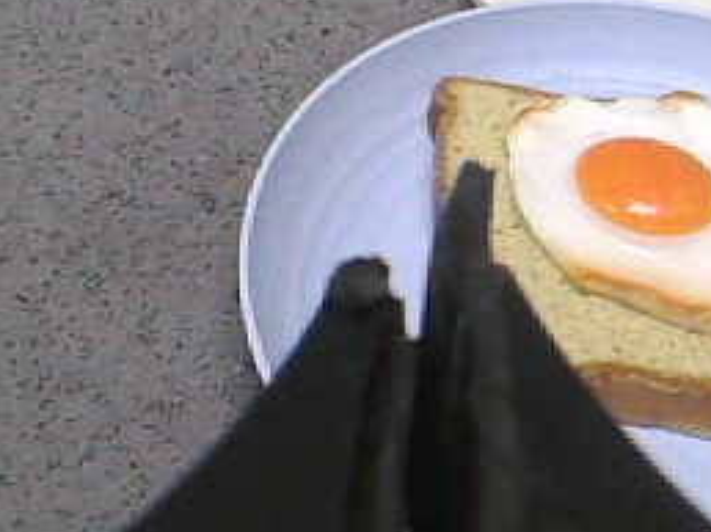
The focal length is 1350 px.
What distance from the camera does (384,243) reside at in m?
0.388

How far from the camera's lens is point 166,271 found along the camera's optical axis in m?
0.391

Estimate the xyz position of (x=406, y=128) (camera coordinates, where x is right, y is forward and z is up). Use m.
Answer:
(0.015, 0.412, 0.042)

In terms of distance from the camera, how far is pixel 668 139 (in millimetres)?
389

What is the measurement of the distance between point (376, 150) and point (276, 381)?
0.309 meters

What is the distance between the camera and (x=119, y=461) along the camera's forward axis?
0.350 m

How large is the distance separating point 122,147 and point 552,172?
135 millimetres

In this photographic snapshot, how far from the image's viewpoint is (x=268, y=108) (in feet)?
1.439

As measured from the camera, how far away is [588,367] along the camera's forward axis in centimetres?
34.6

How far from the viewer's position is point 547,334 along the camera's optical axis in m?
0.106

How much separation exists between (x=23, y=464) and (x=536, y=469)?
0.921 feet

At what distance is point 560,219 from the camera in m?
0.368

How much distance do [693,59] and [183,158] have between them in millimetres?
167

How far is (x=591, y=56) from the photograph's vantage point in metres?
0.435

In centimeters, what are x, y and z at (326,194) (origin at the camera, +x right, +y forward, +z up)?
(-0.8, 39.2, 2.1)

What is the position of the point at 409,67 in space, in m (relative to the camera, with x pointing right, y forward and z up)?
(0.016, 0.415, 0.061)
